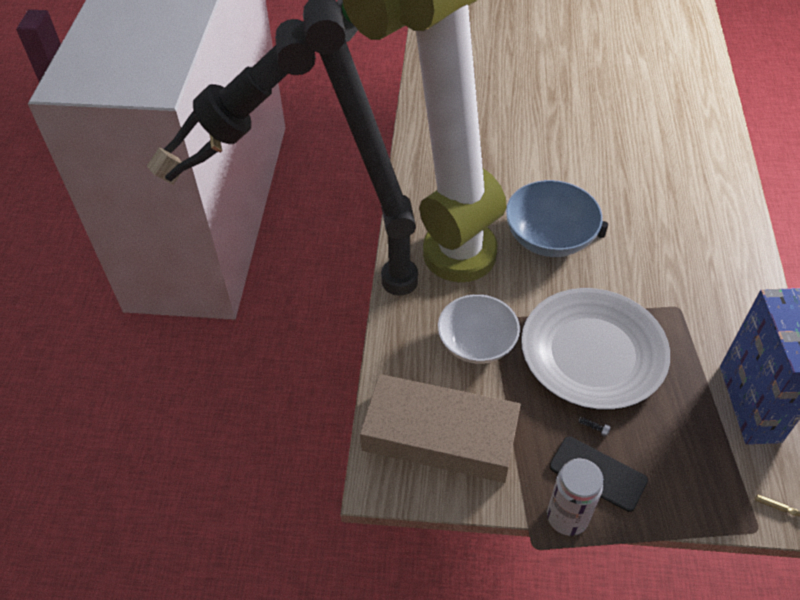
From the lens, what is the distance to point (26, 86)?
2.917 m

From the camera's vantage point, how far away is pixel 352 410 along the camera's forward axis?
2.098m

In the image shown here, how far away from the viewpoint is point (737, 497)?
127.8cm

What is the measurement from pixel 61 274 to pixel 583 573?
64.27 inches

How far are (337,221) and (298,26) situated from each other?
1.399 m

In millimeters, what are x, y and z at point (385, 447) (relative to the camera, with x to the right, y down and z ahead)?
(-23, 232, 1304)

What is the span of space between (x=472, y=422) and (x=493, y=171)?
633mm

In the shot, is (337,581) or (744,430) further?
(337,581)

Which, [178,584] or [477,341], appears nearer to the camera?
[477,341]

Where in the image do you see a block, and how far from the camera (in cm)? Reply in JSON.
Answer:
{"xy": [163, 164], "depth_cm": 122.6}

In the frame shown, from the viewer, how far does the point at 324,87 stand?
289.3 centimetres

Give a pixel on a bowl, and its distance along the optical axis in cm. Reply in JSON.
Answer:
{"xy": [553, 217], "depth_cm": 163.7}

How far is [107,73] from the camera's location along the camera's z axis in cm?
177.8

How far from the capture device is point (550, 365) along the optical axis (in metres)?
1.421

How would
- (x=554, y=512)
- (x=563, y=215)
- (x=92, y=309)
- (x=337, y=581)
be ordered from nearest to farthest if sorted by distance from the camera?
1. (x=554, y=512)
2. (x=563, y=215)
3. (x=337, y=581)
4. (x=92, y=309)

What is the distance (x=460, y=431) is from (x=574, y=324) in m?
0.329

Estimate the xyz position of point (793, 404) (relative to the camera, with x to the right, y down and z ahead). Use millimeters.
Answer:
(587, 156, 1236)

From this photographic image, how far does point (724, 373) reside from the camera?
55.30 inches

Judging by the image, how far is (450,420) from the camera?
1.303m
